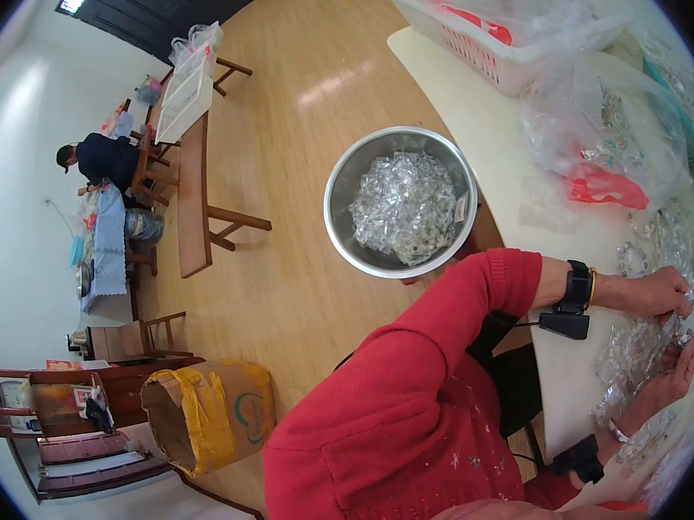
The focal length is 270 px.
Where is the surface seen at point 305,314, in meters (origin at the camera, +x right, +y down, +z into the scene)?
(-0.216, 0.288, 1.369)

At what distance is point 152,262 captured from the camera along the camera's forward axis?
222.4 centimetres

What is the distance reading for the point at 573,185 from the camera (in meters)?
0.240

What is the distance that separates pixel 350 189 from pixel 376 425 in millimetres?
652

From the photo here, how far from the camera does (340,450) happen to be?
5.27 inches

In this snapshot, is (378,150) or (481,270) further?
(378,150)

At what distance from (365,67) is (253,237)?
132.0 centimetres

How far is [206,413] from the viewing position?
0.917 meters

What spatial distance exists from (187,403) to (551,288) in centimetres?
126.9

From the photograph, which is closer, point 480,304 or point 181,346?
point 480,304

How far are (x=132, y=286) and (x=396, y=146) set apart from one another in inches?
121.29

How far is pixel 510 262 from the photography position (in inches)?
10.01

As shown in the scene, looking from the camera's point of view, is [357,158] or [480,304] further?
[357,158]

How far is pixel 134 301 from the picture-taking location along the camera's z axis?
2280 mm

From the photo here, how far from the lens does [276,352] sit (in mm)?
1438

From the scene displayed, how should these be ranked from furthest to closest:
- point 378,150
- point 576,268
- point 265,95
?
point 265,95, point 378,150, point 576,268

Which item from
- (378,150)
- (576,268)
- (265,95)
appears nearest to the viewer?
(576,268)

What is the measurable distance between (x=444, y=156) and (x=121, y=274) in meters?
2.384

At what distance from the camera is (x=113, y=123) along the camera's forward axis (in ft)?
5.727

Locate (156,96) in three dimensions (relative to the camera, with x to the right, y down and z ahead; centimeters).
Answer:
(-367.2, -319.5, 341.6)

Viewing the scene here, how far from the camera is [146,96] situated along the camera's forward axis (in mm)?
3068

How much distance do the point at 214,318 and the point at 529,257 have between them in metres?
1.911

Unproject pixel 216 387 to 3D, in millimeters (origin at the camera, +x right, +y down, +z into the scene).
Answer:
(-604, 597, 1031)
